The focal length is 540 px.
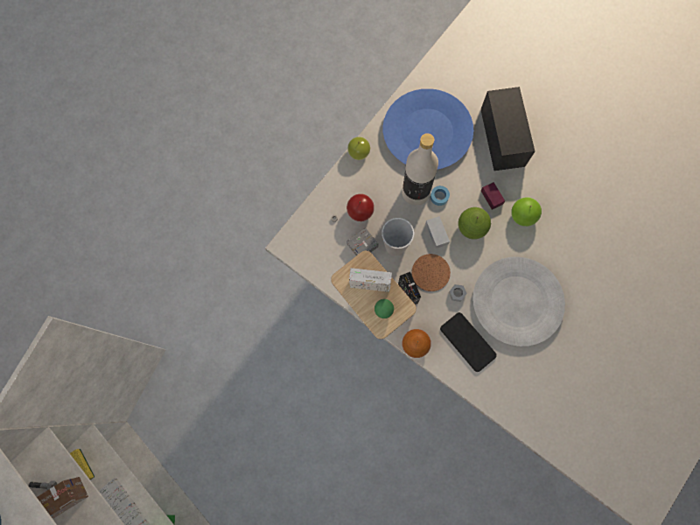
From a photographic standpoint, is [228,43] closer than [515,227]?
No

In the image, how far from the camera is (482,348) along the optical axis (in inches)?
53.25

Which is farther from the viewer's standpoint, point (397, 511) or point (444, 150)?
point (397, 511)

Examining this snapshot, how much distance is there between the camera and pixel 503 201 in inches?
56.35

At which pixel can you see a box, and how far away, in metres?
[493, 195], 1.437 metres

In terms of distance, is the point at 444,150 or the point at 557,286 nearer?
the point at 557,286

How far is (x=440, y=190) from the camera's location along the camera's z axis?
4.804ft

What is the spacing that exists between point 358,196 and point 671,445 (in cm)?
96.7

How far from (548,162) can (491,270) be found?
14.03 inches

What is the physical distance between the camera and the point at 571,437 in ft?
4.261

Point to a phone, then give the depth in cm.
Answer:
(468, 342), 135.8 cm

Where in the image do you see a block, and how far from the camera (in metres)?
(437, 232), 1.416 metres

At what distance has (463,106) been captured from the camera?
151.3 cm

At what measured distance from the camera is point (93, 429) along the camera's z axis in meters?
1.798

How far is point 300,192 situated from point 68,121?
1.100 m

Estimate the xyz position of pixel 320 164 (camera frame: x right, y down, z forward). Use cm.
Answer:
(-12.5, -41.6, 230.8)

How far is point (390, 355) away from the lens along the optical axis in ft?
6.860

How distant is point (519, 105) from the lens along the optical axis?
142.8 centimetres

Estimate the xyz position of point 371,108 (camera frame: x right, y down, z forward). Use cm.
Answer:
(9.4, -67.6, 237.0)

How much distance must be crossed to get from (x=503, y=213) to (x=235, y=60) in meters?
1.578
